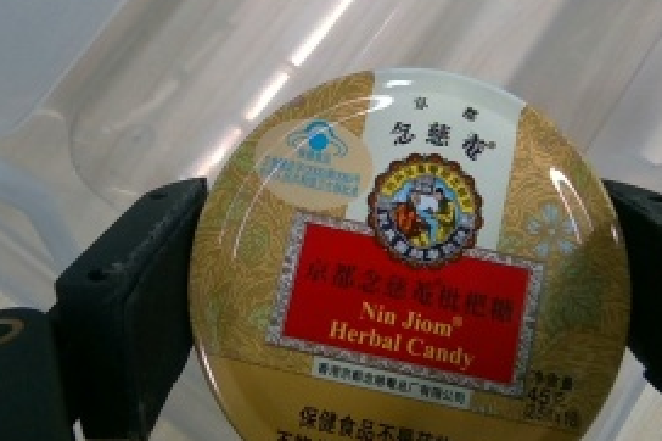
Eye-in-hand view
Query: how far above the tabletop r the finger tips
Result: 93 millimetres
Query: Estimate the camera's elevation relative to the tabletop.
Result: 206 millimetres
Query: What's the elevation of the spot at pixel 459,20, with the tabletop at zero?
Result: 0 millimetres
